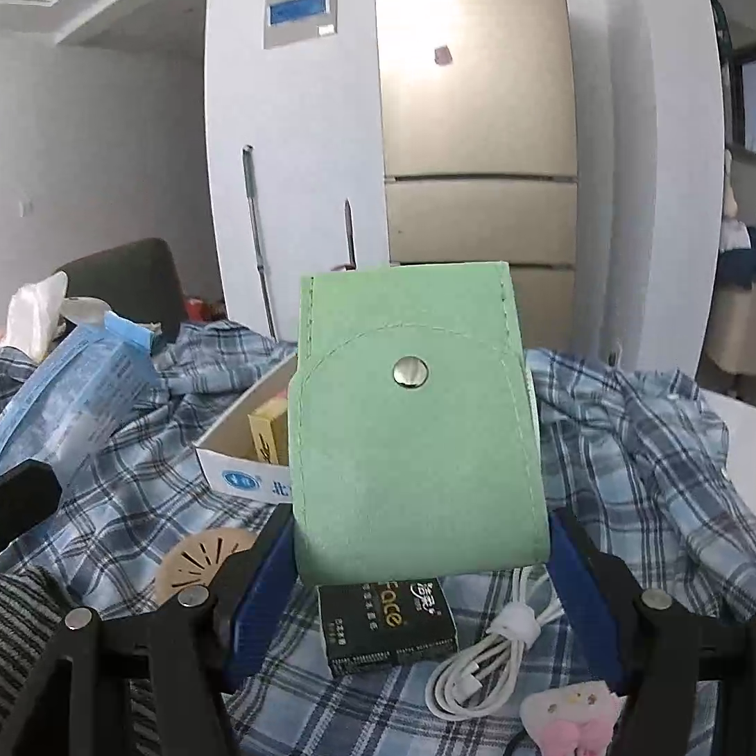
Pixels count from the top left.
A crop window starts centred on the image; to move it farther from the plaid cloth at (631, 450), should it slide right or left?
1. right
2. left

2.

If an object at the centre and the plaid cloth at (631, 450) were listed from left to right, would the plaid cloth at (631, 450) be listed after or before the centre object?
1. before
2. after

2.

